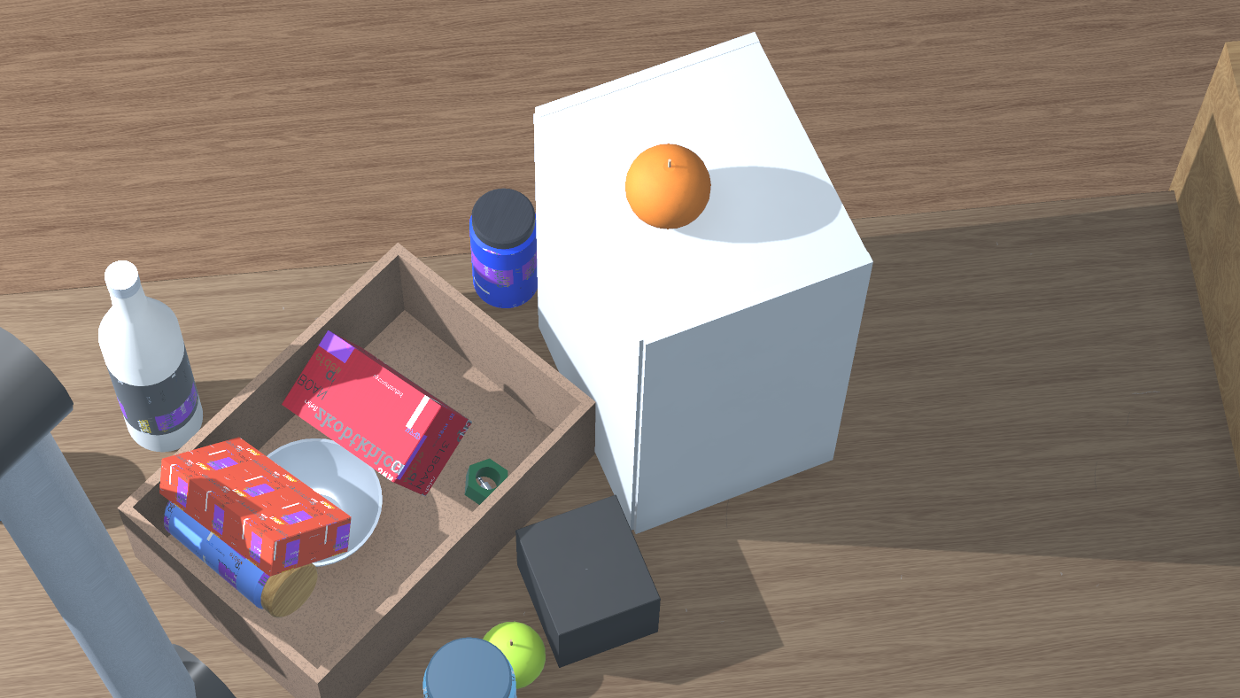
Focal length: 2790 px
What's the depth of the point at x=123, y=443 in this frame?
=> Approximately 2.76 m.
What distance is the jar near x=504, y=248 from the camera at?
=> The depth is 2.72 m.
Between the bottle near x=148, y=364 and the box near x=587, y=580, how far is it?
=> About 0.46 m.
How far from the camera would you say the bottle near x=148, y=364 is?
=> Its depth is about 2.59 m.
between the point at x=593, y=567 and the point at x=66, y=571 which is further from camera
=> The point at x=593, y=567 is deeper.
